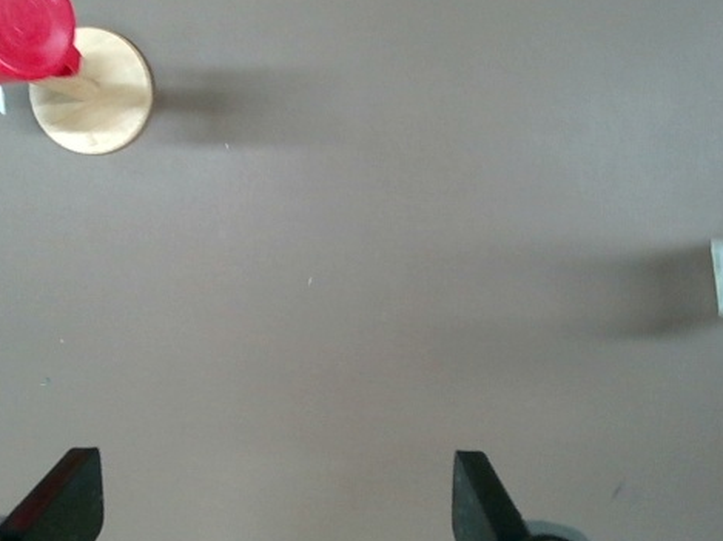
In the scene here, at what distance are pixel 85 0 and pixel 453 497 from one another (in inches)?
24.04

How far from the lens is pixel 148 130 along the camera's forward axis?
590 mm

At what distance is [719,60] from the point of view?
594 millimetres

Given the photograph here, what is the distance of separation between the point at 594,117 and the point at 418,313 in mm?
258

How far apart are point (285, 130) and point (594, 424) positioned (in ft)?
1.445

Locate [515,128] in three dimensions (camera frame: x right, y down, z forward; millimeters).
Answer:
(151, -140, 599)

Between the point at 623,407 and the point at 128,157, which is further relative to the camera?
the point at 623,407

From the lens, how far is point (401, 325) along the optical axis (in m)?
0.624

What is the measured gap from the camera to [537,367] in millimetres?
633

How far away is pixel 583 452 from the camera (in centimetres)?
64.7

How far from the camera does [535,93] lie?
1.949ft

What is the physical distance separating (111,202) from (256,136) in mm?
167

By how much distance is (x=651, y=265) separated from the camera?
0.621 meters

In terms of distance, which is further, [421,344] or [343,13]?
[421,344]

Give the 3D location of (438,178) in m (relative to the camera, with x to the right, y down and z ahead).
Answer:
(0.076, -0.093, 0.604)

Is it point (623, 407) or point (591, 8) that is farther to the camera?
point (623, 407)

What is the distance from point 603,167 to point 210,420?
48.0 centimetres

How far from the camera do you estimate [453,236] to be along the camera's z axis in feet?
2.009

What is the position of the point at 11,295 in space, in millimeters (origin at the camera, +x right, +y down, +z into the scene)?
(-376, 27, 611)

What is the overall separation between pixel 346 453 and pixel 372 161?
310 mm

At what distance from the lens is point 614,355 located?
633 millimetres
